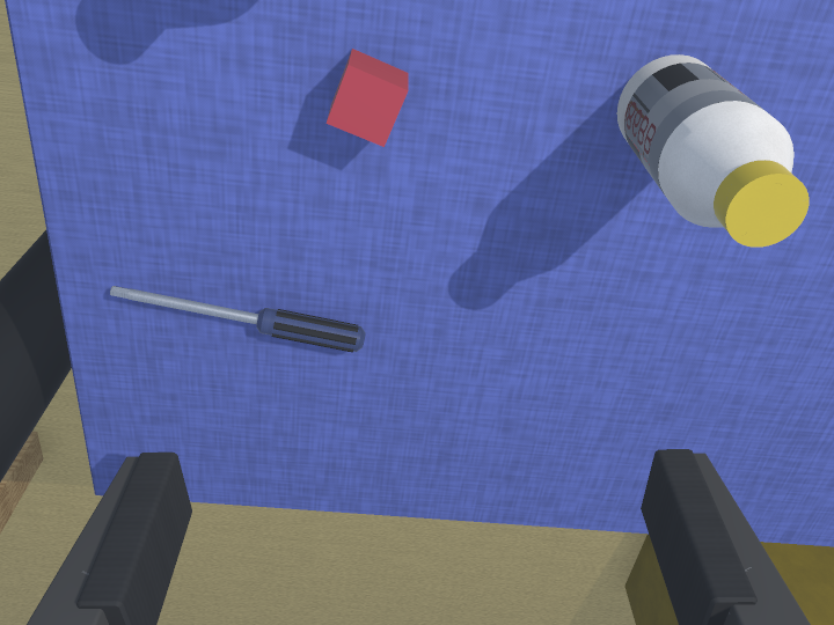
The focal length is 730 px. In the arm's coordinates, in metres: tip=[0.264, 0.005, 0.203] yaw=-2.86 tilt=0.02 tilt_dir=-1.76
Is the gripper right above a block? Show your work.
Block: pixel (368, 97)
Going straight down, the gripper lands at: (410, 82)
Offset right in the image ≈ -0.020 m
Offset up in the image ≈ 0.000 m
Image right, in the arm's axes = (cos(yaw), sin(yaw)) = (cos(-2.86), sin(-2.86)) = (-0.961, -0.278)
Image up, in the arm's axes = (-sin(yaw), cos(yaw)) = (0.278, -0.961)
Move = offset right × image right + offset up × image up = -0.020 × (-0.961, -0.278) + 0.000 × (0.278, -0.961) = (0.019, 0.006) m
Target = tip + move = (0.264, 0.005) + (0.019, 0.006) = (0.283, 0.011) m
Distance to move = √(0.019² + 0.006²) = 0.01992 m
Lined up (within 0.02 m)? 0.01992 < 0.02, so yes
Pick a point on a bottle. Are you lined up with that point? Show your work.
Bottle: pixel (712, 151)
Going straight down, the gripper lands at: (410, 82)
Offset right in the image ≈ 0.117 m
Offset up in the image ≈ 0.001 m
Image right, in the arm's axes = (cos(yaw), sin(yaw)) = (cos(-2.86), sin(-2.86)) = (-0.961, -0.278)
Image up, in the arm's axes = (-sin(yaw), cos(yaw)) = (0.278, -0.961)
Move = offset right × image right + offset up × image up = 0.117 × (-0.961, -0.278) + 0.001 × (0.278, -0.961) = (-0.112, -0.033) m
Target = tip + move = (0.264, 0.005) + (-0.112, -0.033) = (0.152, -0.028) m
Distance to move = √((-0.112)² + (-0.033)²) = 0.117 m
Lined up (within 0.02 m)? 0.117 ≥ 0.02, so no
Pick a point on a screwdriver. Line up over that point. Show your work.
Screwdriver: pixel (266, 321)
Going straight down, the gripper lands at: (410, 82)
Offset right in the image ≈ -0.085 m
Offset up in the image ≈ -0.135 m
Image right, in the arm's axes = (cos(yaw), sin(yaw)) = (cos(-2.86), sin(-2.86)) = (-0.961, -0.278)
Image up, in the arm's axes = (-sin(yaw), cos(yaw)) = (0.278, -0.961)
Move = offset right × image right + offset up × image up = -0.085 × (-0.961, -0.278) + (-0.135) × (0.278, -0.961) = (0.044, 0.153) m
Target = tip + move = (0.264, 0.005) + (0.044, 0.153) = (0.308, 0.158) m
Distance to move = √(0.044² + 0.153²) = 0.159 m
Lined up before the move (within 0.02 m)? 0.159 ≥ 0.02, so no
